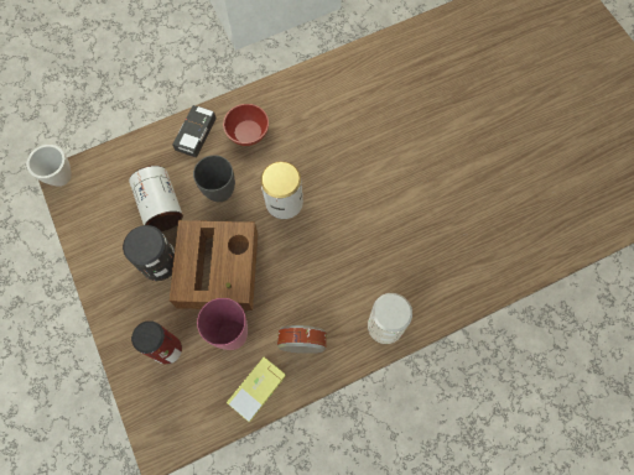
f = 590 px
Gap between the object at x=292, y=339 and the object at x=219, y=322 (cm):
5.3
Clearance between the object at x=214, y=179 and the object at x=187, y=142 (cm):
5.8
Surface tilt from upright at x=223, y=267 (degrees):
90
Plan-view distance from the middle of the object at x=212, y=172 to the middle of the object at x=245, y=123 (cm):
14.2
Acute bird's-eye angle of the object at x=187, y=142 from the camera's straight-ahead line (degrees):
23
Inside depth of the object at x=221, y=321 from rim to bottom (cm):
12.2
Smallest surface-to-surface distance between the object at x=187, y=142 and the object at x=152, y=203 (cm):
6.0
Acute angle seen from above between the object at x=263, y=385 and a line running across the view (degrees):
52
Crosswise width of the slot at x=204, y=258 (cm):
2.6
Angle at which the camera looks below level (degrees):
70
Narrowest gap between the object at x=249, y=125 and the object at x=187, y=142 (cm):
3.2
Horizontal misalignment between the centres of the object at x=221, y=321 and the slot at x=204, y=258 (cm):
13.8
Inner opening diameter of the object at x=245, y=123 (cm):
8.7
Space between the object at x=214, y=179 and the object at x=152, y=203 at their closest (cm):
4.7
